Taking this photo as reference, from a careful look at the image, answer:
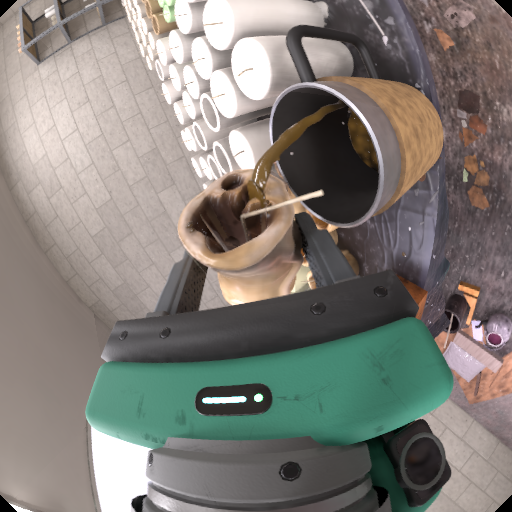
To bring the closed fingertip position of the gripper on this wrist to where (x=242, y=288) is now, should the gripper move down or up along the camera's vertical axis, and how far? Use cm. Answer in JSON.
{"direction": "down", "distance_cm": 3.4}

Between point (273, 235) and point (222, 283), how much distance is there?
68 millimetres

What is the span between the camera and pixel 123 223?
1961mm

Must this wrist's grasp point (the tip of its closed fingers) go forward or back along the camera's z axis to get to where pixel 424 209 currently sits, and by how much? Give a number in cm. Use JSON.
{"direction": "forward", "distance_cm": 2.6}

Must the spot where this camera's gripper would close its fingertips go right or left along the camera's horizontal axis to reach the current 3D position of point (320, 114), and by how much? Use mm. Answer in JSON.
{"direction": "right", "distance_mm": 42}

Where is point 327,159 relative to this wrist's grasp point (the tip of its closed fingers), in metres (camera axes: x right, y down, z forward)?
(0.071, -0.076, 0.024)

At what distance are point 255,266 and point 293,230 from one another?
0.048m

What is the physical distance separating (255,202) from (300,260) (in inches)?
1.59

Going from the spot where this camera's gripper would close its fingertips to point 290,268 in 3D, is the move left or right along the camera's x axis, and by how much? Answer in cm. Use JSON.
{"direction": "right", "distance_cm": 2.5}

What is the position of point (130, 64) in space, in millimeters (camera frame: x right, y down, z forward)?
(-1318, -2011, 1269)

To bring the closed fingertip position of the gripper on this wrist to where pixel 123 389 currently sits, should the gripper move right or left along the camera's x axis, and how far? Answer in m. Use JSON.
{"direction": "left", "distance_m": 0.036}

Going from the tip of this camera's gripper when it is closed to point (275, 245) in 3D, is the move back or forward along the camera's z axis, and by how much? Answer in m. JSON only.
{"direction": "back", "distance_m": 0.064}

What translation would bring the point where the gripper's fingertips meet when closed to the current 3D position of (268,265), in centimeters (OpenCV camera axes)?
(1.0, 1.9, -5.7)

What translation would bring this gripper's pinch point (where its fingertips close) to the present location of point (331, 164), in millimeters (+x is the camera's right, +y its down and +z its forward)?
(75, -72, 25)

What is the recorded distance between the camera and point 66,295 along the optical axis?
1.706 meters

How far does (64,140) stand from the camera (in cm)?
129.1

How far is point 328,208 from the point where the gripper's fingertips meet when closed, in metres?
0.067

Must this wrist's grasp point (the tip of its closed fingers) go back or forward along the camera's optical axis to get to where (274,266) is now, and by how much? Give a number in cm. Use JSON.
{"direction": "back", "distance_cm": 4.8}

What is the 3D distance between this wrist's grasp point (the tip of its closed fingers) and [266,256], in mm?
68

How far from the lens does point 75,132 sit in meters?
1.325
